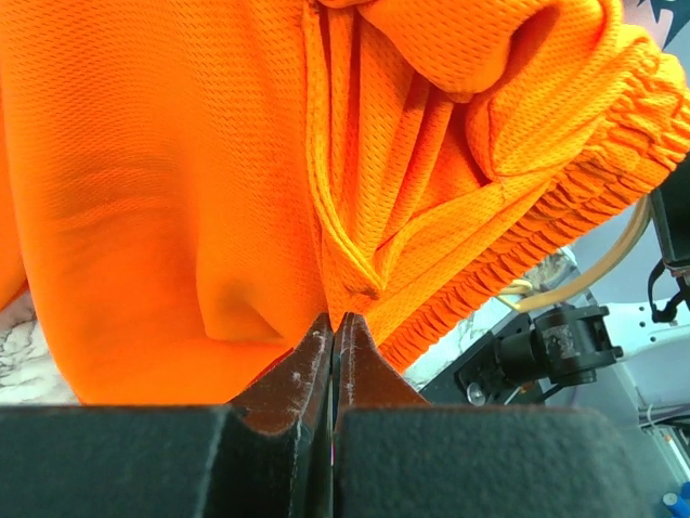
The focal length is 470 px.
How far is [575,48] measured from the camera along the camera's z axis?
5.13 inches

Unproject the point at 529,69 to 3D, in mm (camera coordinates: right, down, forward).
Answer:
(52, -53, 130)

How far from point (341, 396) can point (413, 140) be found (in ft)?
0.265

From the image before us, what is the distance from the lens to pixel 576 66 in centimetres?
13.3

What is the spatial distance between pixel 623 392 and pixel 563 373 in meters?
0.368

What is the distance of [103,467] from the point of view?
1.24 inches

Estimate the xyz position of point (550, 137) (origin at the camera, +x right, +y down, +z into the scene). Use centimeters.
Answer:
(6.1, -3.6, 13.6)

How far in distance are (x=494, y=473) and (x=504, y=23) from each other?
0.110 metres

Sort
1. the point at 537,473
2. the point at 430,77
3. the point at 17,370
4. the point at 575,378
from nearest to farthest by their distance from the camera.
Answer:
the point at 537,473, the point at 430,77, the point at 17,370, the point at 575,378

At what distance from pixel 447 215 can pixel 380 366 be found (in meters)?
0.061

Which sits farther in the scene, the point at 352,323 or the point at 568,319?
the point at 568,319

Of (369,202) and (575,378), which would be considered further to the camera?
(575,378)

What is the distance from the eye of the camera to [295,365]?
0.321 feet

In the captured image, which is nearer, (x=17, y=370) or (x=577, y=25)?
(x=577, y=25)

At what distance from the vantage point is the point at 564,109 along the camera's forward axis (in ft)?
0.443

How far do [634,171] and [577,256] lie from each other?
2.370 feet

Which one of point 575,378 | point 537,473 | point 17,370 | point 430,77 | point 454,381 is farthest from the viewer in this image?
point 454,381

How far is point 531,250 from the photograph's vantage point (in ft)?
0.605

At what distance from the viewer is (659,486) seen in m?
0.730

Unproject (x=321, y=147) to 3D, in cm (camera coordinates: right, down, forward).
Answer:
(-0.6, -3.0, 12.8)

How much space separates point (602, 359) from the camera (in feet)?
1.612

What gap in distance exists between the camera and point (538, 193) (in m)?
0.144

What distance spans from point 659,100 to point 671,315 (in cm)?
42.2
